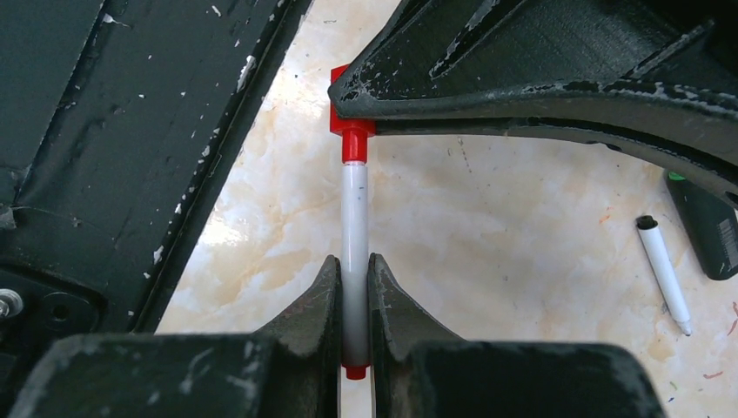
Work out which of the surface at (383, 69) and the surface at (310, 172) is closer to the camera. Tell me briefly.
The surface at (383, 69), I think.

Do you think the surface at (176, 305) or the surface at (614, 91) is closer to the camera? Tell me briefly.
Looks like the surface at (614, 91).

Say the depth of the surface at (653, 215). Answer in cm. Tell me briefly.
22.0 cm from the camera.

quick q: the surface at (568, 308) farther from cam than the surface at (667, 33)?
yes

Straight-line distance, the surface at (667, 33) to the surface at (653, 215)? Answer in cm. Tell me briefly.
Somewhere around 18.5 cm.

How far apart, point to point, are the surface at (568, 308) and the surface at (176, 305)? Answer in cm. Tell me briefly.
approx 21.5 cm

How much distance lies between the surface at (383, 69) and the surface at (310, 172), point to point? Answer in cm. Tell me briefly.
Roughly 8.0 cm.

